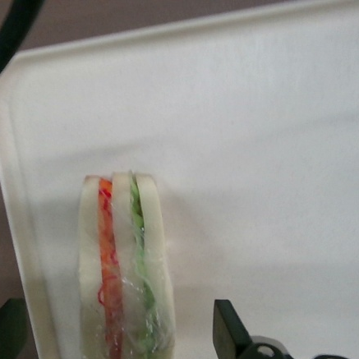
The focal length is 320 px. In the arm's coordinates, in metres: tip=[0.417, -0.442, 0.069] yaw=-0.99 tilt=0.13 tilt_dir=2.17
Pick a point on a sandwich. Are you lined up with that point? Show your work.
Sandwich: pixel (123, 280)
Spot straight below the gripper: (126, 292)
Gap right in the image ≈ -0.002 m
Gap up in the image ≈ 0.006 m
Image right, in the arm's axes = (cos(yaw), sin(yaw)) = (cos(-0.99), sin(-0.99)) = (0.549, -0.836)
Image up, in the arm's axes = (-sin(yaw), cos(yaw)) = (0.836, 0.549)
Move = gap right · image right + gap up · image up = -0.002 · (0.549, -0.836) + 0.006 · (0.836, 0.549) = (0.004, 0.005) m
Target = tip + move = (0.417, -0.442) + (0.004, 0.005) = (0.421, -0.437) m
Length of the move = √(0.004² + 0.005²) = 0.006 m
Lined up (within 0.02 m)? 0.006 < 0.02, so yes
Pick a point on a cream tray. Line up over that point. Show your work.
Cream tray: pixel (275, 164)
Spot straight below the gripper: (126, 292)
Gap right in the image ≈ 0.090 m
Gap up in the image ≈ 0.066 m
Image right, in the arm's axes = (cos(yaw), sin(yaw)) = (cos(-0.99), sin(-0.99)) = (0.549, -0.836)
Image up, in the arm's axes = (-sin(yaw), cos(yaw)) = (0.836, 0.549)
Move = gap right · image right + gap up · image up = 0.090 · (0.549, -0.836) + 0.066 · (0.836, 0.549) = (0.105, -0.039) m
Target = tip + move = (0.417, -0.442) + (0.105, -0.039) = (0.522, -0.481) m
Length of the move = √(0.105² + (-0.039)²) = 0.112 m
Lined up before the move (within 0.02 m)? 0.112 ≥ 0.02, so no
